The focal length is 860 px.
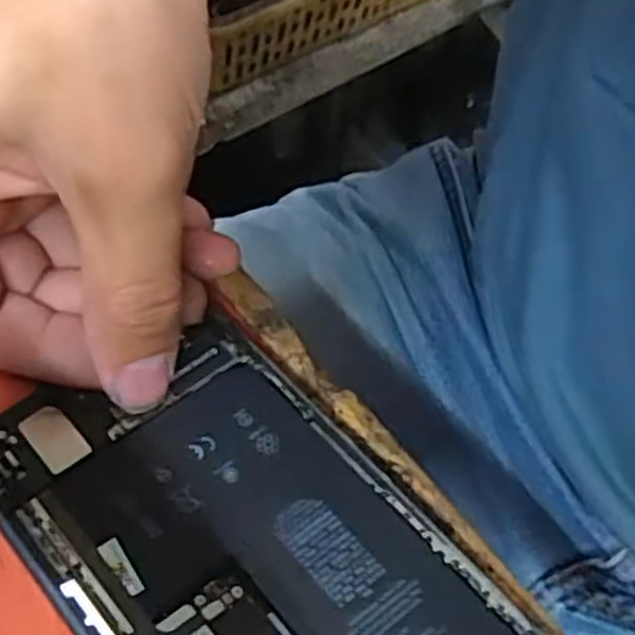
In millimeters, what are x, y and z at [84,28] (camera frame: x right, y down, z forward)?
(-47, -57, 175)

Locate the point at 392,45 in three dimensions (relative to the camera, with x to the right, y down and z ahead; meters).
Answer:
(0.047, -0.180, 0.626)

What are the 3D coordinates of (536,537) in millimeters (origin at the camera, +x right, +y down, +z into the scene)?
(99, 103, 404)

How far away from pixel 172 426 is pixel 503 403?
21.5cm

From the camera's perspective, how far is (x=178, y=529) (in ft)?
0.66

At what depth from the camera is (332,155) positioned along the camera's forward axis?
934 millimetres

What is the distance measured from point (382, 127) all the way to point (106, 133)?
2.563 ft

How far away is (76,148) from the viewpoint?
0.594ft

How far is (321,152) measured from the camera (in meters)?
0.93

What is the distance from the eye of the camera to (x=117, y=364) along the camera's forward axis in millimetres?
209

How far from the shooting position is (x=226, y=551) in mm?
198

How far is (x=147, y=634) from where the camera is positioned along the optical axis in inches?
7.26

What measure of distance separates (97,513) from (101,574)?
16 millimetres

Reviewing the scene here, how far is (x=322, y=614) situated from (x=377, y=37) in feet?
1.65

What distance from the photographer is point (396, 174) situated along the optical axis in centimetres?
48.6

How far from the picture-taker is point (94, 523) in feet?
0.66
